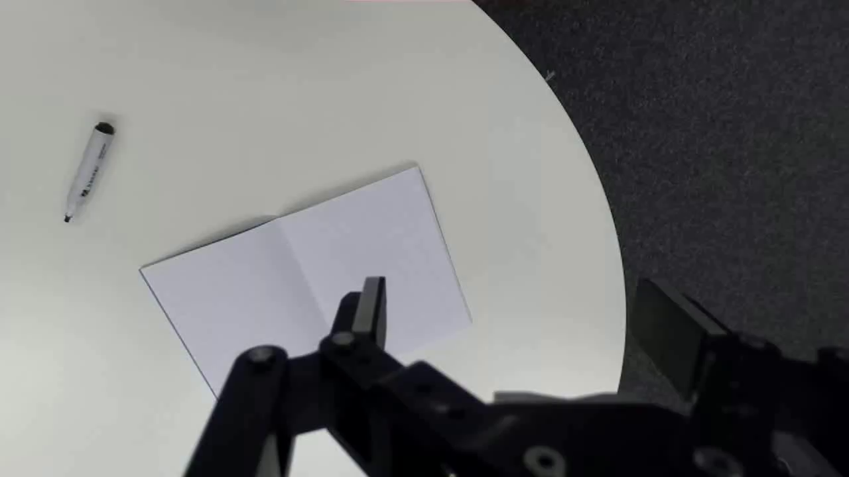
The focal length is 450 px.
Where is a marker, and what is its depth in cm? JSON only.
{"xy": [90, 171], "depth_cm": 48.3}
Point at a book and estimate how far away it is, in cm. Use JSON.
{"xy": [292, 265], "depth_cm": 55.2}
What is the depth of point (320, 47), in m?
0.485
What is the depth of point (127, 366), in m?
0.568
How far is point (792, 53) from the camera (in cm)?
130.0
